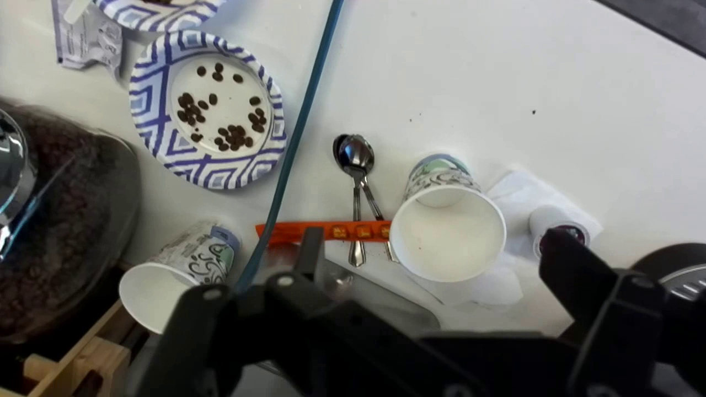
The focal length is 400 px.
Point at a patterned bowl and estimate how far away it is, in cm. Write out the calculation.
Location: (187, 51)
Opposite edges: (147, 147), (265, 71)
Span in the image = sqrt((265 - 147)^2 + (147 - 71)^2) = 140 px
Physical span ≈ 13.9 cm
Depth = focal length * physical span / span in the image = 400 * 13.9 / 140 = 39.7 cm
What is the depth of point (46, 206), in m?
0.35
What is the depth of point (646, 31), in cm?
33.5
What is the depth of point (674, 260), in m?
0.40
